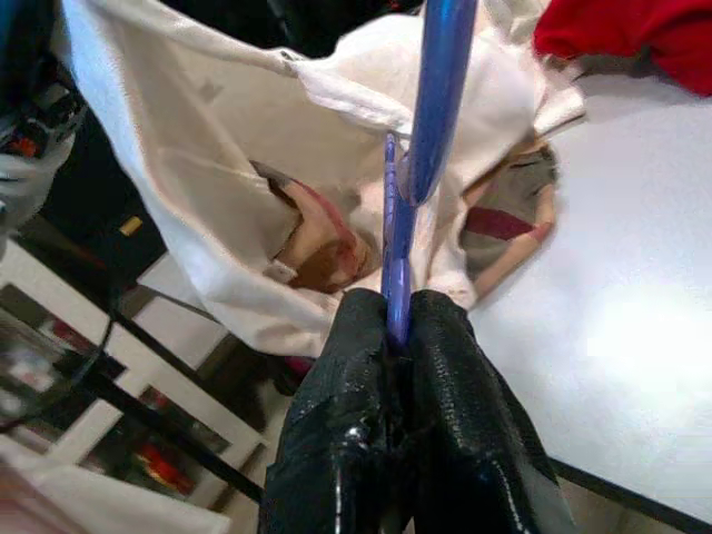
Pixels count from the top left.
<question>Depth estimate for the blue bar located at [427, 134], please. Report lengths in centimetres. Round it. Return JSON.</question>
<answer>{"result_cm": 6}</answer>
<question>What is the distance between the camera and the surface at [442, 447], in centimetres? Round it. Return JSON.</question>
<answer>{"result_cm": 6}</answer>
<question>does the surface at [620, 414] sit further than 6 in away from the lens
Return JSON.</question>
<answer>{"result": true}</answer>
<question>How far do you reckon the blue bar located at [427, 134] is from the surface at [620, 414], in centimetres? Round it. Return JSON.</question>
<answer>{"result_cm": 21}</answer>
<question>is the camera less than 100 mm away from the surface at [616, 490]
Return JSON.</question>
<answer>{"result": false}</answer>
